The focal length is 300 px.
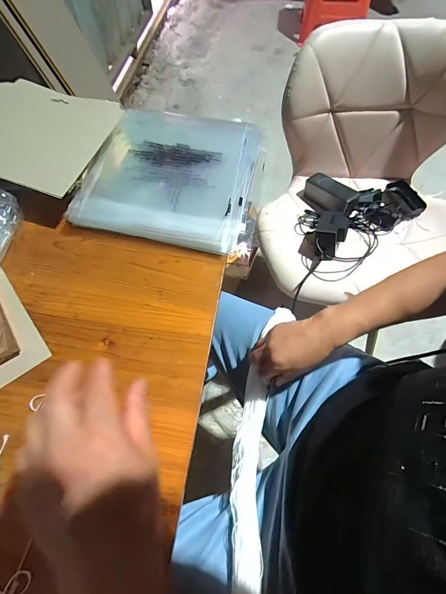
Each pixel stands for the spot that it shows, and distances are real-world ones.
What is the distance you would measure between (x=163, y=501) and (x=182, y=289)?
20.9 cm

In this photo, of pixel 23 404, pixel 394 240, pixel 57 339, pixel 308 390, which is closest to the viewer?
pixel 23 404

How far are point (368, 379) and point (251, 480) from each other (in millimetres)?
209

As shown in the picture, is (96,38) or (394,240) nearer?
(394,240)

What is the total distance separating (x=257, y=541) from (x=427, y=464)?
0.224 m

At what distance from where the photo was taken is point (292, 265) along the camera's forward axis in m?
0.678

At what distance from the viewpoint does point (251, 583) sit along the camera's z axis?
12.12 inches

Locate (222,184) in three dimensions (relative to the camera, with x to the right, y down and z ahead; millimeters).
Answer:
(-1, -149, 399)

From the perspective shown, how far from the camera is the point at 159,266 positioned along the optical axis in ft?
1.200

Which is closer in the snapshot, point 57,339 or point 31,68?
point 57,339

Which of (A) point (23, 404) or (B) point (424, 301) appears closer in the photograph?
(A) point (23, 404)

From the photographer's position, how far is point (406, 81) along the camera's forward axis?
651 millimetres

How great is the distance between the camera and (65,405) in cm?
19.5

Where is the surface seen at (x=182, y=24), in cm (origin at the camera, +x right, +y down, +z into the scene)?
(-29.7, -199.4, 220.8)

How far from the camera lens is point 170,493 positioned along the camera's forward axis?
0.266 metres

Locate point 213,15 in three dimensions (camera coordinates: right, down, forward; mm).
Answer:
(-66, -2001, 2144)

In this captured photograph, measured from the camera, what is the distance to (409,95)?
2.208 ft

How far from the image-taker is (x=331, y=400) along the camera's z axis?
1.372 ft

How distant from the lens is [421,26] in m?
0.594

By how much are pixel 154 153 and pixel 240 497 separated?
471 mm

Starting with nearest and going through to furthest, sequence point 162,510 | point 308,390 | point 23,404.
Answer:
point 162,510 < point 23,404 < point 308,390

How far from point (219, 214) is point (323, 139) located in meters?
0.526
